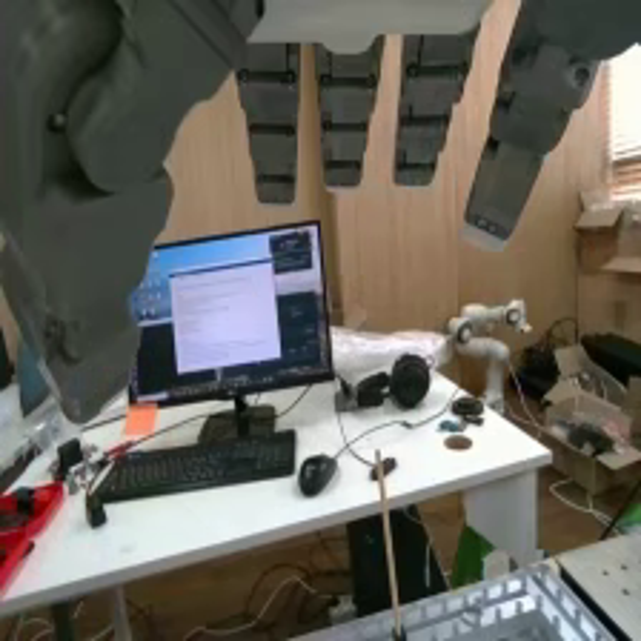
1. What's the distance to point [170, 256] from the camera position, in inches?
roughly 40.7 inches
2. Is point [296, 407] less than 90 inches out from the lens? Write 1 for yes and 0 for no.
1
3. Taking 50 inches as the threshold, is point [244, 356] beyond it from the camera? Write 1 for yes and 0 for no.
0
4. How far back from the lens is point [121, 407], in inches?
roughly 50.4 inches
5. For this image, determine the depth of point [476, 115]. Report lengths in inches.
roughly 108.1 inches
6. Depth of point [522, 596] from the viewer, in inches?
roughly 17.0 inches
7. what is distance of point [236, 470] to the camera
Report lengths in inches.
roughly 33.7 inches
